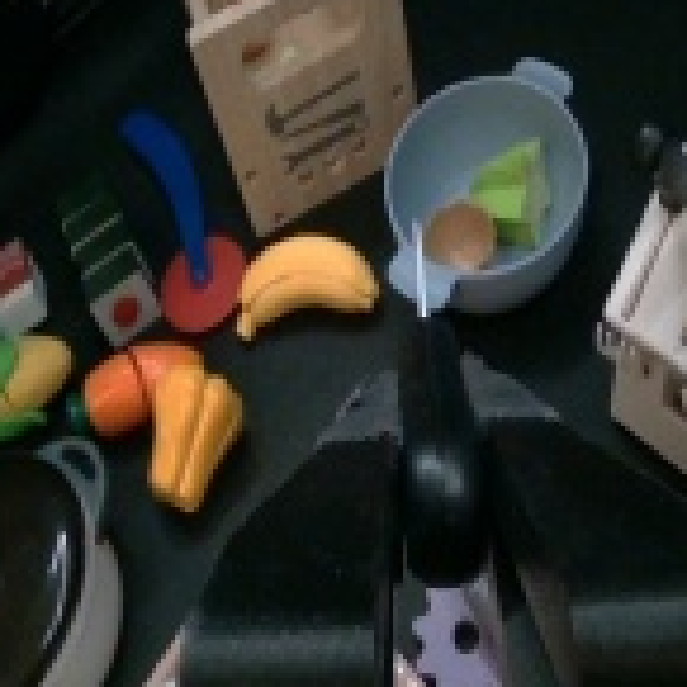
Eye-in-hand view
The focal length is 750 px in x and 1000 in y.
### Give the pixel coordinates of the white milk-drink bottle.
Not in view.

